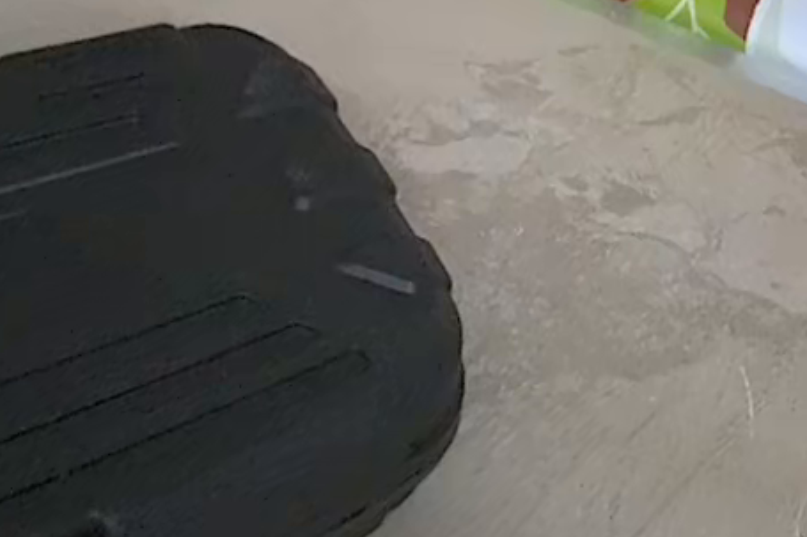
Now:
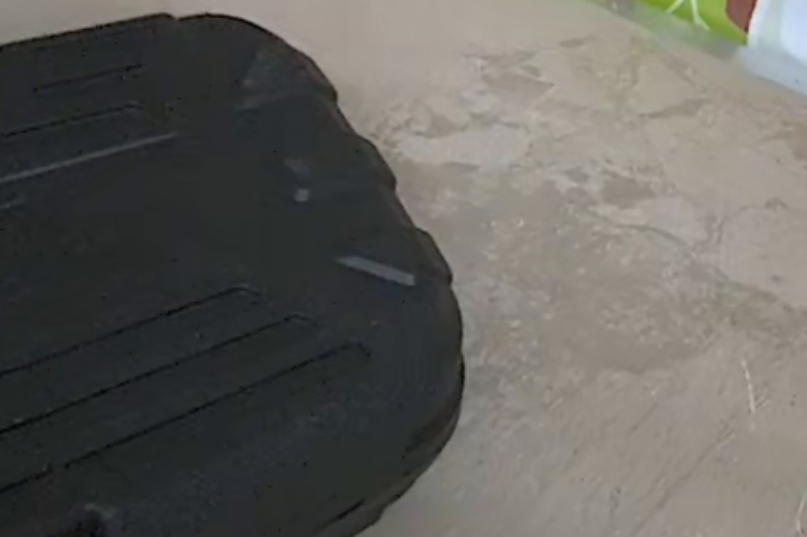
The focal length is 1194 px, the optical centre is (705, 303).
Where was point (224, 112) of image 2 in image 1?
[226, 121]
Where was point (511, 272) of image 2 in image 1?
[511, 279]
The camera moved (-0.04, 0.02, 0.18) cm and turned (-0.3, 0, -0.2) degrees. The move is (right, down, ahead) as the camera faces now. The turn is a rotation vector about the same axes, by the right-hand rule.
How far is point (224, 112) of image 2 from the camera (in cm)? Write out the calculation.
Same point in image 1: (226, 121)
Lens distortion: small, but non-square pixels can throw off triangulation
Depth ≈ 31.0 cm
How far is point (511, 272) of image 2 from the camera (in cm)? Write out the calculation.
Same point in image 1: (511, 279)
Lens distortion: small
With the camera's turn undone = (511, 279) rotated by (0.3, 0, 0.2) degrees = (511, 272)
Shift in x = 511 - 511 = 0 px, too small to triangulate
Depth ≈ 40.1 cm
